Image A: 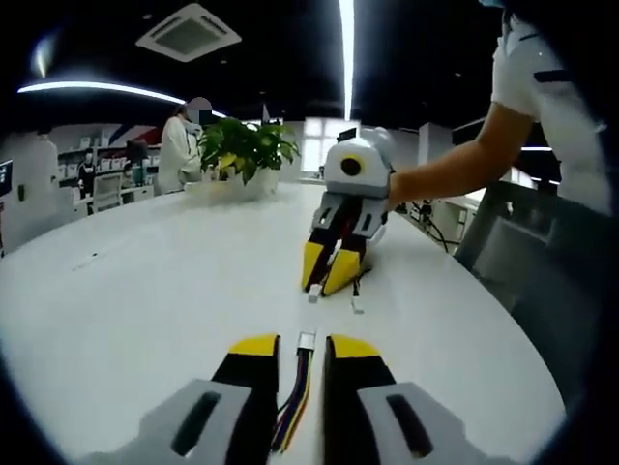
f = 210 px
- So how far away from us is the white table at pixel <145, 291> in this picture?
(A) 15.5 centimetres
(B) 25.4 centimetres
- A
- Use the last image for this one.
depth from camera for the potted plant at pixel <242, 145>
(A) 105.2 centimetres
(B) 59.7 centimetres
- B
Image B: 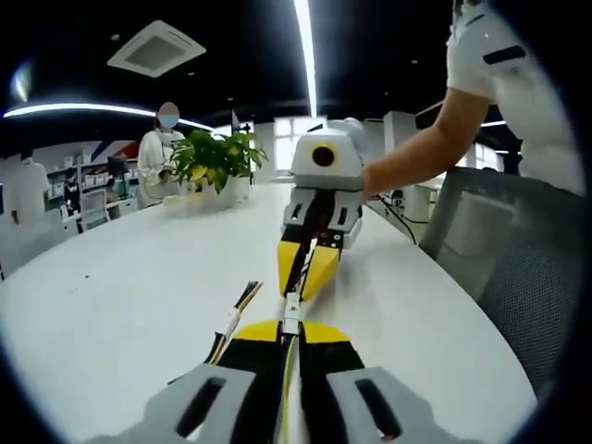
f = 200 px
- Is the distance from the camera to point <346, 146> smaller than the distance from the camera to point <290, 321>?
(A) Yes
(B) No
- B
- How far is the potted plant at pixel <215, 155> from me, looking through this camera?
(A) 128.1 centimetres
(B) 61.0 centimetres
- B
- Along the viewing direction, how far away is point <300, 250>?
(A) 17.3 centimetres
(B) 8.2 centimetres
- A
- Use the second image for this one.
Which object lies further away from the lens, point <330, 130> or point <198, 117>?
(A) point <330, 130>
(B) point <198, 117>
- B
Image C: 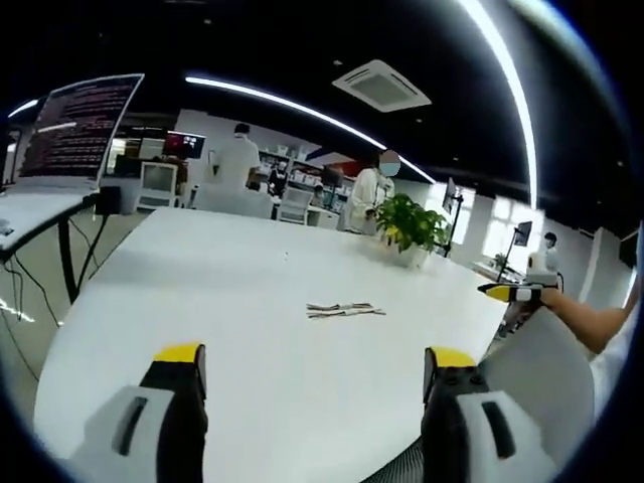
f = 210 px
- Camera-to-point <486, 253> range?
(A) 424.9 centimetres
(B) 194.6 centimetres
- A
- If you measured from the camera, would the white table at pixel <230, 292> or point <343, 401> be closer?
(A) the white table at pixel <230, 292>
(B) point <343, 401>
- B
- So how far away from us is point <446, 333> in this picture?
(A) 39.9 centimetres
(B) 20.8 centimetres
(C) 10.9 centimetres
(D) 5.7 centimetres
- A
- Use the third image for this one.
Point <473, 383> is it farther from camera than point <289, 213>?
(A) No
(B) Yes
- A
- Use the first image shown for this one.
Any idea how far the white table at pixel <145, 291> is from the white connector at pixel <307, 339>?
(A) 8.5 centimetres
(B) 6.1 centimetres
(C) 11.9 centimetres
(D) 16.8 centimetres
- D
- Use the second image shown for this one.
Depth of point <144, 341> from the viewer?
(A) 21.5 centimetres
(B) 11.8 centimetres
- B
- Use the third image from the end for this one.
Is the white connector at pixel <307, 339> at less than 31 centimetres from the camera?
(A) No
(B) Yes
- B
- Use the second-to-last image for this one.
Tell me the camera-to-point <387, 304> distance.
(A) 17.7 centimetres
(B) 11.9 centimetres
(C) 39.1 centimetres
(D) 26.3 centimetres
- A
